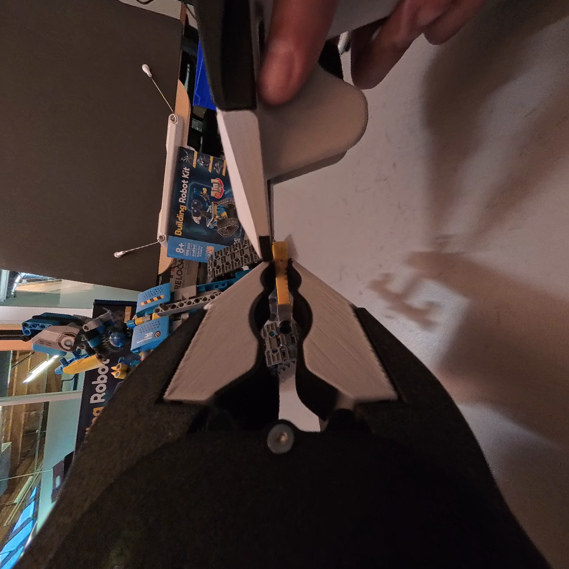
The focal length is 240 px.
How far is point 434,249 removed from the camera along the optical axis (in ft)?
0.449

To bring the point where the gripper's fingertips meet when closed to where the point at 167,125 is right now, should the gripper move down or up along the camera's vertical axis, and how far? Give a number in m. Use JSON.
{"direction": "up", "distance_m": 0.247}

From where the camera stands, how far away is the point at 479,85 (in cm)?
12.4

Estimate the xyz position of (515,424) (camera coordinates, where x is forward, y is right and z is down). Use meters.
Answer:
(0.100, 0.097, 0.059)

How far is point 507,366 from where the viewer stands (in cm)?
10.4

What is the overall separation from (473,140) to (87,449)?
19.5 centimetres

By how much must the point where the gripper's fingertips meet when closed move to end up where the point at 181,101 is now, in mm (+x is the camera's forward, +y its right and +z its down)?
(237, -168, -285)

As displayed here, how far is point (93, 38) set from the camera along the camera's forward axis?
0.365 m

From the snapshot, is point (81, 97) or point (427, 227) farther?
point (81, 97)

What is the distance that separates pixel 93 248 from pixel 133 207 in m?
0.101

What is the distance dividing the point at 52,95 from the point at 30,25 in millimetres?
94

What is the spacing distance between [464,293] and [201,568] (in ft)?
0.459

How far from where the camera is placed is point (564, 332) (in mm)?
91

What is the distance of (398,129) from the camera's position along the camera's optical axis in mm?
166

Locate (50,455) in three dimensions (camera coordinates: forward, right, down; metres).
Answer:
(3.058, -2.997, 2.193)

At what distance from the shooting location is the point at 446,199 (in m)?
0.134

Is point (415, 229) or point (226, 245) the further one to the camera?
point (226, 245)

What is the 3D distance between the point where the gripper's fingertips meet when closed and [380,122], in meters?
0.134

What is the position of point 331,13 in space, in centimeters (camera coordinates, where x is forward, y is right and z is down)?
(7.8, 1.5, -8.9)

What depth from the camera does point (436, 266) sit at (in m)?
0.135

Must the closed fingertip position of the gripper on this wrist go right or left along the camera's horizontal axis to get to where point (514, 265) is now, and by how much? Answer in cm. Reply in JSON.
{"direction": "right", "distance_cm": 10.2}

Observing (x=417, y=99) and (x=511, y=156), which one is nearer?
(x=511, y=156)

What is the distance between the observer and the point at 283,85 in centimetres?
8.5

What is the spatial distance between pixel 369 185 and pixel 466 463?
0.179 meters

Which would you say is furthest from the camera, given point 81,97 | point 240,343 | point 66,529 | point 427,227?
point 81,97

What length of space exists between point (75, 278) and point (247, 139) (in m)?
0.490

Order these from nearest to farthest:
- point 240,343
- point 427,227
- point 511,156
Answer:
point 240,343 < point 511,156 < point 427,227
